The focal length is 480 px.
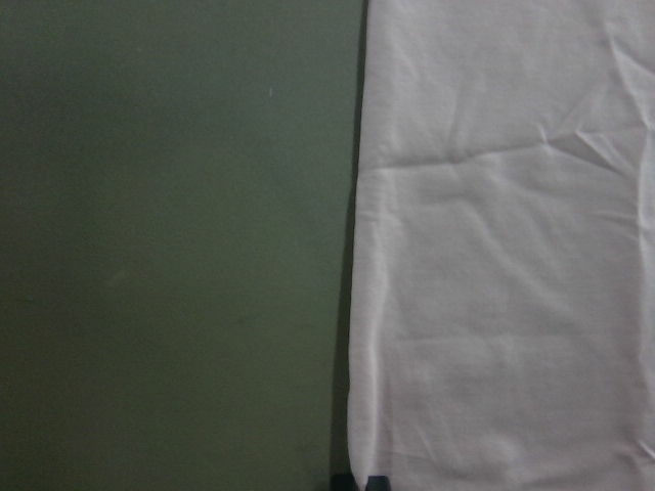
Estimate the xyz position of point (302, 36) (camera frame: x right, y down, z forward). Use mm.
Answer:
(-9, -75, 169)

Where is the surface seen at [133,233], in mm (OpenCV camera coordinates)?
(-65, -5, 159)

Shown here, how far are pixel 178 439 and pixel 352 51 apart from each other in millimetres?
145

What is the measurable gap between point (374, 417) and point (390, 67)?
0.402 feet

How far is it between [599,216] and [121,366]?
17.3cm

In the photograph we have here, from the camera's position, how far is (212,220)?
0.161 meters

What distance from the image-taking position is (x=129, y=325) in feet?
0.512

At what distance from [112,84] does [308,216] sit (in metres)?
0.081

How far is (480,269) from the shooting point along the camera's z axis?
16.7 cm

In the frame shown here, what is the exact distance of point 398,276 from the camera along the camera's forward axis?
164 millimetres

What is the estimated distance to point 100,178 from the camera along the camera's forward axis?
0.159 metres

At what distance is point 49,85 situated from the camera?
6.32 inches

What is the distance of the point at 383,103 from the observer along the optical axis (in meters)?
0.169

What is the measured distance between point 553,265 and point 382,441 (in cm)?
8.6

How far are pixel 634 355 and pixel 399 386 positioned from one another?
85 mm

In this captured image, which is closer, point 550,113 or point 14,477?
point 14,477

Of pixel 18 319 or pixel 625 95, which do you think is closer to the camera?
pixel 18 319

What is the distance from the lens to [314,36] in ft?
0.556

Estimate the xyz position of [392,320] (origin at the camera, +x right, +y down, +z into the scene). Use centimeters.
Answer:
(2.2, 2.5, 16.3)

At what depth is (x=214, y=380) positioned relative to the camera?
15.7 centimetres
